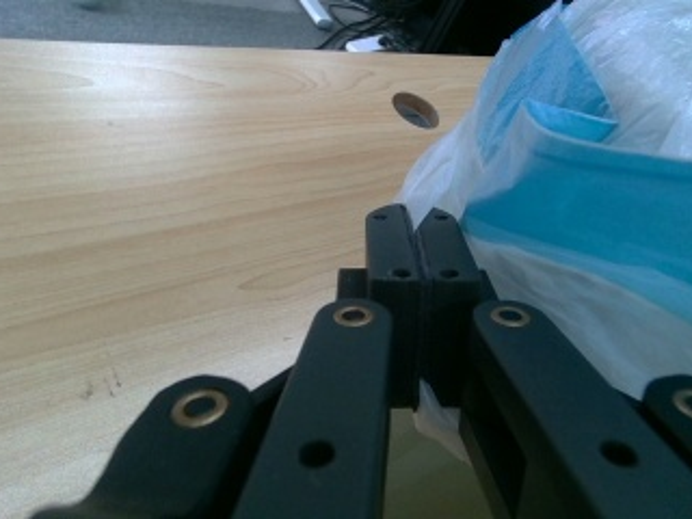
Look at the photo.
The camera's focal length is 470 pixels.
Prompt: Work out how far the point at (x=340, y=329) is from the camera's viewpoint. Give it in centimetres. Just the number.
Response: 7.4

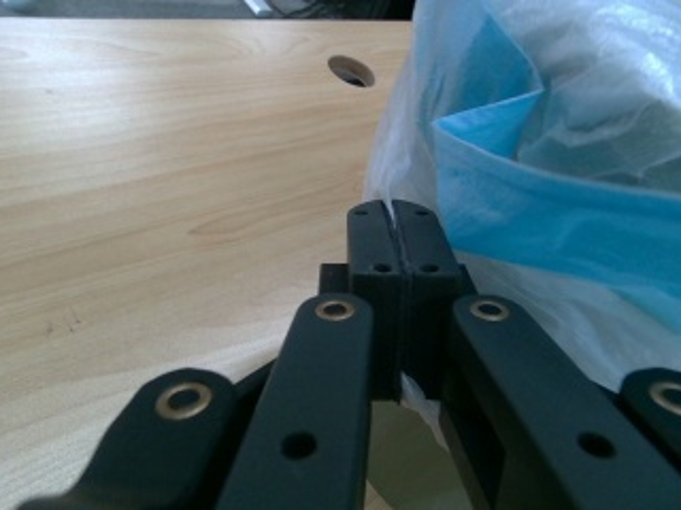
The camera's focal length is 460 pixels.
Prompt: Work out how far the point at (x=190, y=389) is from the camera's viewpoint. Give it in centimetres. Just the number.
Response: 6.4

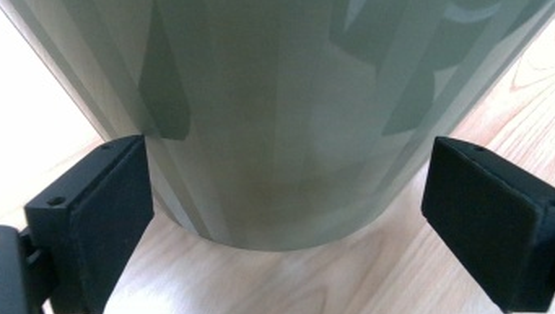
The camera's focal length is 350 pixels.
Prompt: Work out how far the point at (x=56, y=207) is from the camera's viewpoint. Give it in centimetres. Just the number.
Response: 6.3

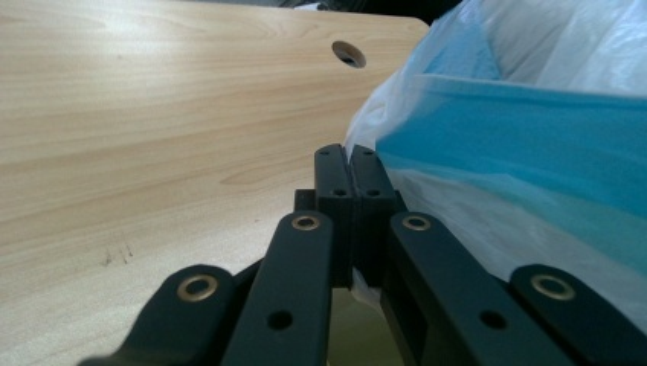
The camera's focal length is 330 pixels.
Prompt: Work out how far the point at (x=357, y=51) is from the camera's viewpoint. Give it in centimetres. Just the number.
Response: 43.0

